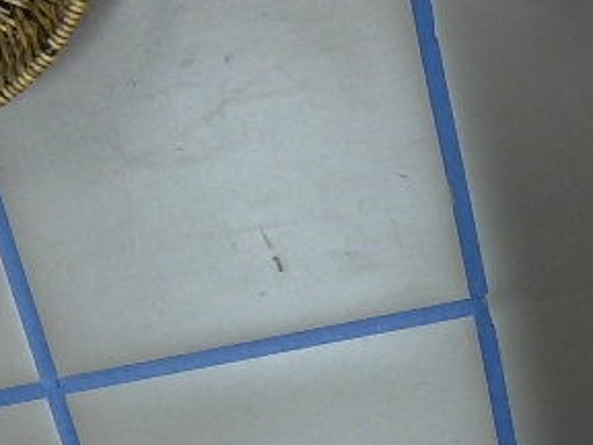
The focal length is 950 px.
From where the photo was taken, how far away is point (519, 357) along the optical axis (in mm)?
506

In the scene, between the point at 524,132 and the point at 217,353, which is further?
the point at 217,353

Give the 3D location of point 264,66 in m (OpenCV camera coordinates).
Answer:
(-0.016, -0.077, 0.477)

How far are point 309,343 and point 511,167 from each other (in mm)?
143

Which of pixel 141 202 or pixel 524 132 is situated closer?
pixel 524 132

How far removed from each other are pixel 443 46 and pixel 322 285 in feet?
0.461

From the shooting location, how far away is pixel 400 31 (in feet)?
1.519

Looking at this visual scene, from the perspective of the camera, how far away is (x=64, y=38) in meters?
0.446

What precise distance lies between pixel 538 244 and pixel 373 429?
0.452ft

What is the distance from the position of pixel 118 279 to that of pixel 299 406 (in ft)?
0.389

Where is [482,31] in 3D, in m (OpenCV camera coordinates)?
(0.091, -0.094, 0.458)

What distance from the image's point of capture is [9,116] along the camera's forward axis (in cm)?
50.0

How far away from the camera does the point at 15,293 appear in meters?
0.528

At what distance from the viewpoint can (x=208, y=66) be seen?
48.0 cm

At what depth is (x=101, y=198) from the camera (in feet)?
1.663

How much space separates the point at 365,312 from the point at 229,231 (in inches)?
3.27

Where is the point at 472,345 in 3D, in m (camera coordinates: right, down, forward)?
(0.094, 0.066, 0.506)

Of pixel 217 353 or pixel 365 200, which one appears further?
pixel 217 353

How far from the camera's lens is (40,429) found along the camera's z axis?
550 millimetres

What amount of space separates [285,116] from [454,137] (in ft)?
0.282

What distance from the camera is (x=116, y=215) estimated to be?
50.9cm
